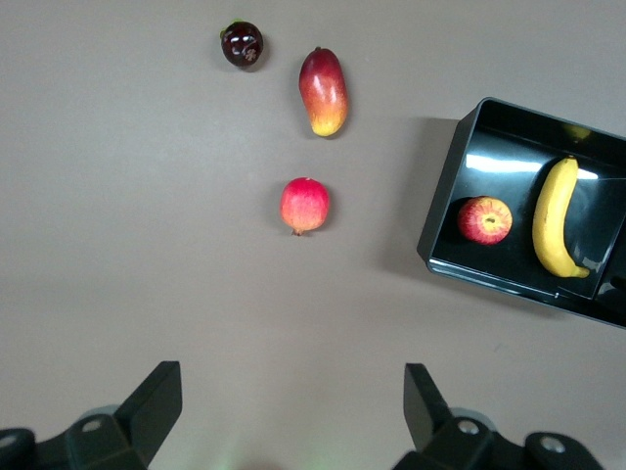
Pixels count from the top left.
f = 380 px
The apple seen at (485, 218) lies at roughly 0.535 m from the camera.
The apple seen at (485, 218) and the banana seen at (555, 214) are 0.121 m apart.
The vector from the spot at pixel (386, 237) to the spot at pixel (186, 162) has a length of 0.345 m.
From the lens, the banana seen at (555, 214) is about 0.563 m away.
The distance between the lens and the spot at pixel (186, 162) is 0.608 m.
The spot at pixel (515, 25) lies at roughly 0.566 m from the camera.
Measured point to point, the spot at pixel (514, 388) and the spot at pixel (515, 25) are 0.583 m apart.
